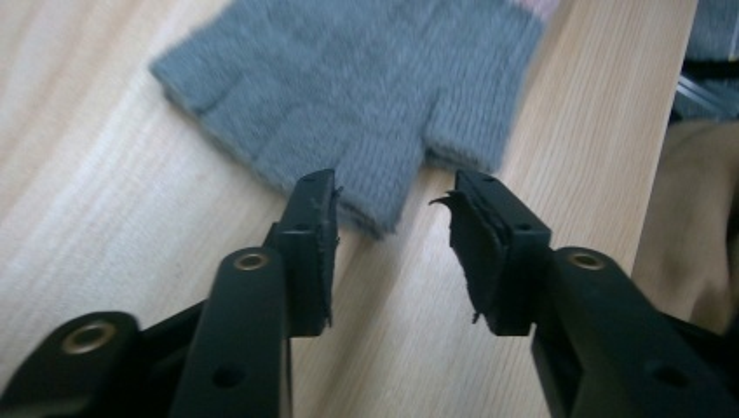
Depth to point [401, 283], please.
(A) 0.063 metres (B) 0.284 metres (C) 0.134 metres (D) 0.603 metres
(C) 0.134 metres
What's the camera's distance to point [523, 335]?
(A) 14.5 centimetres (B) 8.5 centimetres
(B) 8.5 centimetres
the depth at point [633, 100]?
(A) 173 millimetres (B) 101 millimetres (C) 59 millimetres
(A) 173 millimetres
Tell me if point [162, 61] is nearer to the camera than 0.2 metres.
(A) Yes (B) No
(A) Yes
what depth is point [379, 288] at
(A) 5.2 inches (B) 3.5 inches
(A) 5.2 inches
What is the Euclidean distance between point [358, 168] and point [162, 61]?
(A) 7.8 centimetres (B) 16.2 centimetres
(A) 7.8 centimetres
